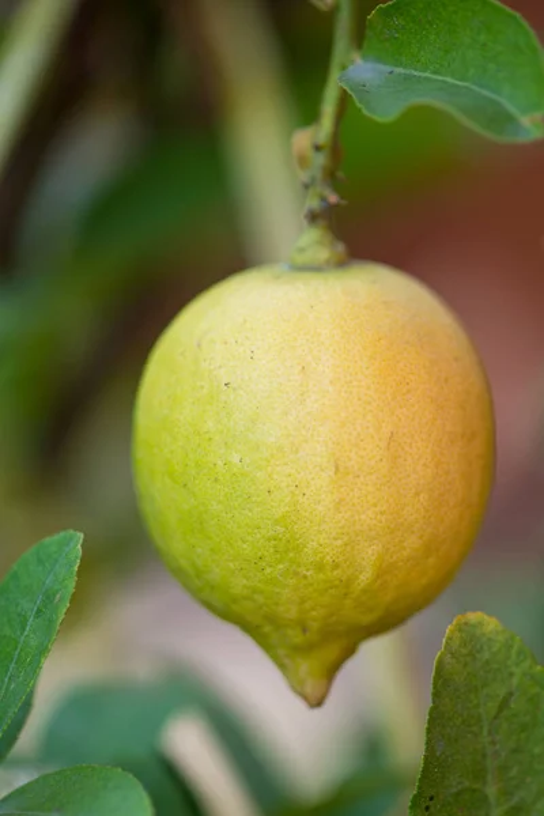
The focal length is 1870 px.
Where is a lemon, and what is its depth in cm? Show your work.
Pixel: (314, 454)
Edge pixels: (306, 699), (323, 271)
Apparent span = sqrt((323 - 306)^2 + (699 - 271)^2) = 428 px
Real span: about 7.8 cm
Depth = focal length * real span / apparent span = 1870 * 7.8 / 428 = 34.1 cm
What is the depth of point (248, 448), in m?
0.332
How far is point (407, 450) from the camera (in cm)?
33.5
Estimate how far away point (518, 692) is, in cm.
33.2
